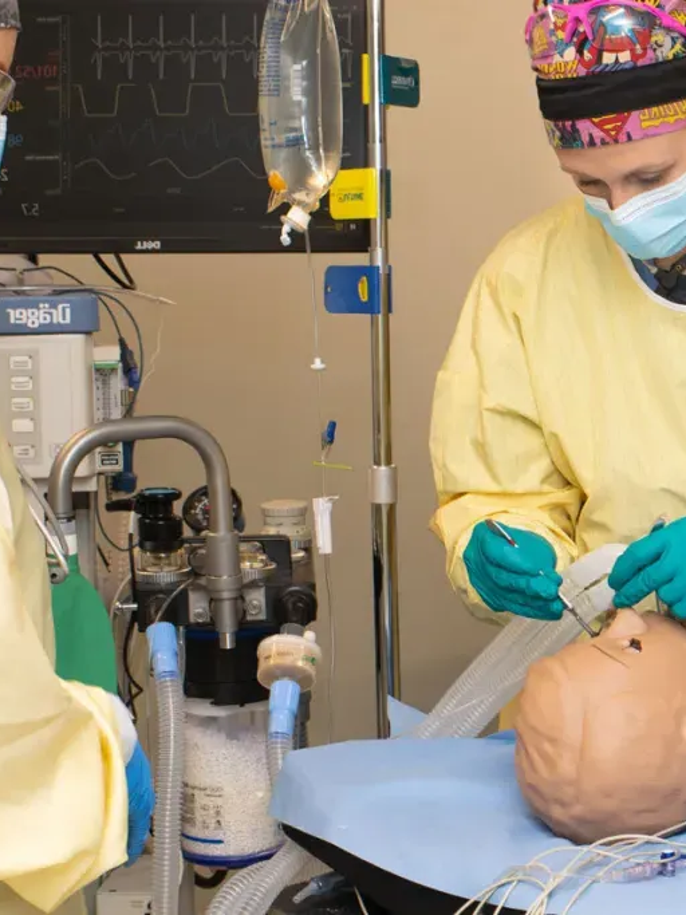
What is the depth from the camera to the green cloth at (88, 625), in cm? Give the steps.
Edges: (75, 557), (84, 684)
Real size across the view: about 14.8 cm
Size in pixels = sqrt((84 - 75)^2 + (684 - 557)^2) = 127 px
Focal length: about 1300 px
Depth = focal length * real size / size in pixels = 1300 * 14.8 / 127 = 151.5 cm
